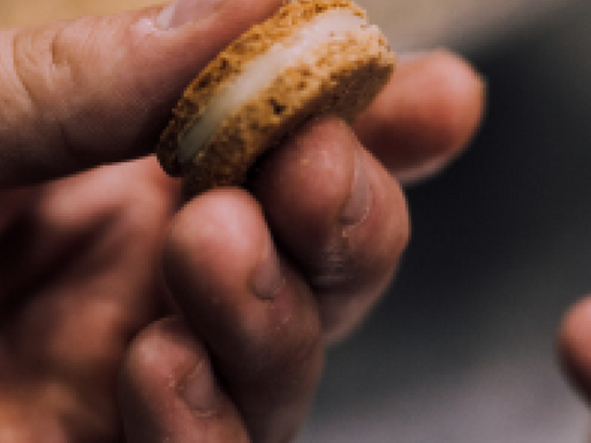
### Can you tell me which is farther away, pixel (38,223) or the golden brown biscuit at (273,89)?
Farther: pixel (38,223)

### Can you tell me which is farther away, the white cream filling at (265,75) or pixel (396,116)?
Farther: pixel (396,116)

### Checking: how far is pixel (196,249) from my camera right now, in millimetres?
I'd say 146 millimetres.

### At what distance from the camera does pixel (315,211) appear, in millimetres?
Depth: 153 millimetres.

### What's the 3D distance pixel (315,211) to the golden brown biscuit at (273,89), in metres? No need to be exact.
Straight line: 0.02 metres.

